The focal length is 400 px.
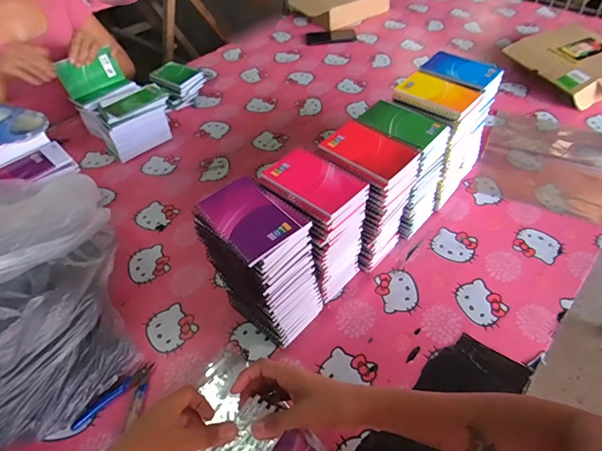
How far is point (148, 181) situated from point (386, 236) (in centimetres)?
56.8

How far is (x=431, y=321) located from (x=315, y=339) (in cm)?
19.7

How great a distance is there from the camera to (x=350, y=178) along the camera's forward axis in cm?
56.1

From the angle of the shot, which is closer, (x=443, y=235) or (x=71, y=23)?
(x=443, y=235)

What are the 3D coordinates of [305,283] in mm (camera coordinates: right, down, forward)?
(8, 88, 604)

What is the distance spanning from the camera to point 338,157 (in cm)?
59.4

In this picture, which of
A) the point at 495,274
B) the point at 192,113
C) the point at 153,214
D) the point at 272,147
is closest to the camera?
the point at 495,274

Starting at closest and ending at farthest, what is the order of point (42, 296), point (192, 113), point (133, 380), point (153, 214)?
point (42, 296), point (133, 380), point (153, 214), point (192, 113)

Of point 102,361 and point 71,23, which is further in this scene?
point 71,23

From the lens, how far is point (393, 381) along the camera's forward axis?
1.970 ft

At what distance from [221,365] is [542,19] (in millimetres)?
1890

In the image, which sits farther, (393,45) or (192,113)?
(393,45)

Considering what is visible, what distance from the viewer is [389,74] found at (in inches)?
48.27

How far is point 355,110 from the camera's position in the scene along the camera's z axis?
1.085 meters

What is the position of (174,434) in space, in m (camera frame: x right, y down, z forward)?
(-0.129, 0.216, 0.427)

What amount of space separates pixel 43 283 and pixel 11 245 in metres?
0.065

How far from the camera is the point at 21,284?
56.3 cm

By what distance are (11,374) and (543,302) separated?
0.800 metres

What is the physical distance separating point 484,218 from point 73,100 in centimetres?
100.5

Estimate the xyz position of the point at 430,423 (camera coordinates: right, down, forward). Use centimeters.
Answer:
(14.0, 21.3, 41.8)

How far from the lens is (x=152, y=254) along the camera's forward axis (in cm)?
81.2

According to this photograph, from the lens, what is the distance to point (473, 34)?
139.0cm

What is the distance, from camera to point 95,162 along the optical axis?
1024 mm
